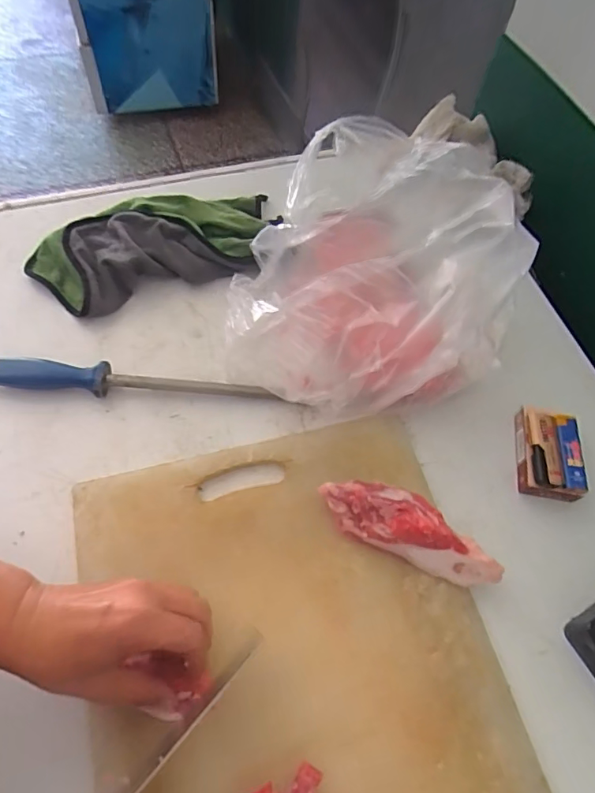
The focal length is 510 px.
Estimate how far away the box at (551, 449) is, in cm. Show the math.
Opposite edges: (551, 413), (551, 499)
True size: about 8.7 cm
Size in pixels = 499 - 413 = 86 px
Distance from the camera = focal length * true size / size in pixels = 510 * 8.7 / 86 = 51.6 cm
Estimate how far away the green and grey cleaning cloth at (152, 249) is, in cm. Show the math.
Opposite edges: (24, 273), (267, 197)
True size: about 30.8 cm
Size in pixels = sqrt((267 - 24)^2 + (273 - 197)^2) = 255 px
Distance from the camera = focal length * true size / size in pixels = 510 * 30.8 / 255 = 61.6 cm
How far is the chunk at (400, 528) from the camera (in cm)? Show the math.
Opposite edges: (321, 486), (503, 574)
True size: about 18.4 cm
Size in pixels = sqrt((503 - 321)^2 + (574 - 486)^2) = 202 px
Distance from the camera = focal length * true size / size in pixels = 510 * 18.4 / 202 = 46.5 cm
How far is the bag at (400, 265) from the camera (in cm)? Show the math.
Opposite edges: (232, 279), (520, 279)
True size: about 29.5 cm
Size in pixels = 520 - 232 = 288 px
Distance from the camera = focal length * true size / size in pixels = 510 * 29.5 / 288 = 52.2 cm
